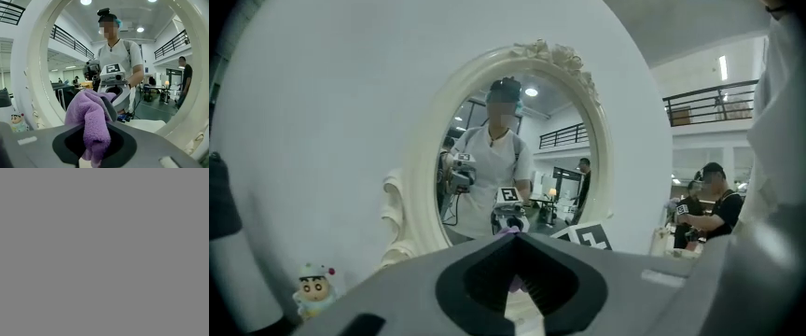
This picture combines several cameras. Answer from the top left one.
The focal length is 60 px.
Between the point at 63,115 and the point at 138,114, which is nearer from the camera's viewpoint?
the point at 63,115

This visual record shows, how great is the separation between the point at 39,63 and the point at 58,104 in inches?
6.23

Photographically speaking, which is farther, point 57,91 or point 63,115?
point 57,91

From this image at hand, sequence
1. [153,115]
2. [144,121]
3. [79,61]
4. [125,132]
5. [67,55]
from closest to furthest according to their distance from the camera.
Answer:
1. [125,132]
2. [144,121]
3. [153,115]
4. [67,55]
5. [79,61]

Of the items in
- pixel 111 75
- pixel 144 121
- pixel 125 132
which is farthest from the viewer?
pixel 144 121

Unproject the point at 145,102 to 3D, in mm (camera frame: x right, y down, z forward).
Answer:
(2218, 913, 3078)

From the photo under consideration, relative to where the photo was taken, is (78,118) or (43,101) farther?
(43,101)

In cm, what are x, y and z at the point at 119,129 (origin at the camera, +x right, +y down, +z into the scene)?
(2.1, 5.5, 6.8)

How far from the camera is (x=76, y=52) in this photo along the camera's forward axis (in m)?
3.610

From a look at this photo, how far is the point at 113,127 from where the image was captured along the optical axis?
0.073 metres

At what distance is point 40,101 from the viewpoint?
5.27 inches

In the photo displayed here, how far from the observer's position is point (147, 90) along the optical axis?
337.3 cm

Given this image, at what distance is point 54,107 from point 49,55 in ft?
12.837

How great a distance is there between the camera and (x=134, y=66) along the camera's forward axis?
47.8 cm

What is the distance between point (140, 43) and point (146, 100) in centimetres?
522.9

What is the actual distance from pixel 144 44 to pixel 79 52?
5.758 m

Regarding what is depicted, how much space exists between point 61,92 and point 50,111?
66.6 cm

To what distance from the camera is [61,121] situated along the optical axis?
153 mm

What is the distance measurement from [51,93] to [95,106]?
182 mm

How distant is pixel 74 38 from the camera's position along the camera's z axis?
129.44 inches

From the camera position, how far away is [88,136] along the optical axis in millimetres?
60

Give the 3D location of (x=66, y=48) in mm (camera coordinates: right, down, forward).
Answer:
(-1922, -1860, 2764)

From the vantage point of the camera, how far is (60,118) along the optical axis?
15.6 cm
